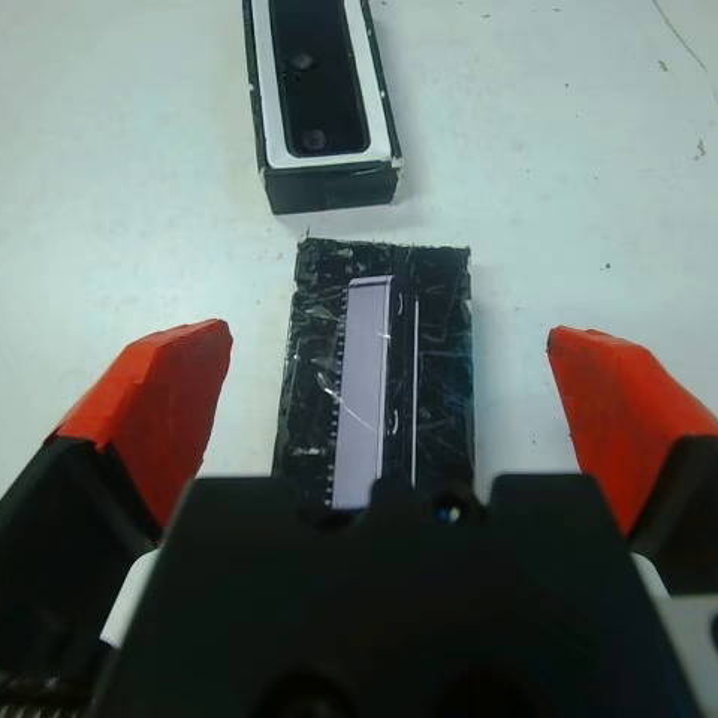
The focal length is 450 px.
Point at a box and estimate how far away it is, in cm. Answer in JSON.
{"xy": [319, 105], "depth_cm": 16.4}
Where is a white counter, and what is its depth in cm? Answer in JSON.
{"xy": [91, 195], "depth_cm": 17.7}
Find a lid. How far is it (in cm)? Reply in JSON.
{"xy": [379, 374], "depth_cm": 13.0}
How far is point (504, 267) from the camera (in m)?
0.17
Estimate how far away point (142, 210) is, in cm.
17.6
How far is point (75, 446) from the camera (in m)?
0.07
